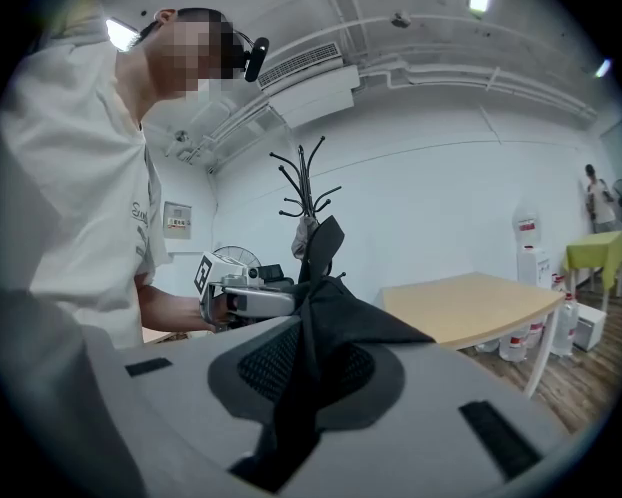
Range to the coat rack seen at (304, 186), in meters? 0.687 m
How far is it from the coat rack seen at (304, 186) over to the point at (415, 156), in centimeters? 143.7 cm
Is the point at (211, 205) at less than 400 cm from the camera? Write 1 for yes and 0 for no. 1
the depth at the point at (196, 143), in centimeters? 168.0 cm
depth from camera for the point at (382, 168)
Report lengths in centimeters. 139.3 cm
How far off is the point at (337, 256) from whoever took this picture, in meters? 1.606 m
